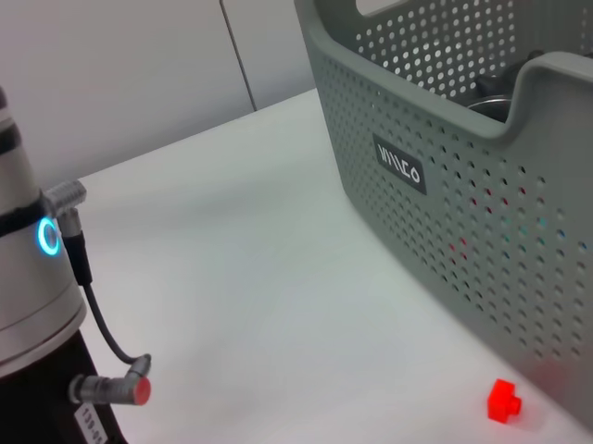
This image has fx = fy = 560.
Q: If the image were cropped to keep only x < width / 2, would the part of the storage bin at pixel (463, 204) be cut out?
A: yes
Q: If this photo were flipped top-to-bottom, on which side of centre would the storage bin at pixel (463, 204) be: left or right?
A: right
Q: In normalised coordinates running from -1 at the left edge to +1 at the right edge, is the block at pixel (502, 400)'s horizontal coordinate positive or negative?
A: positive
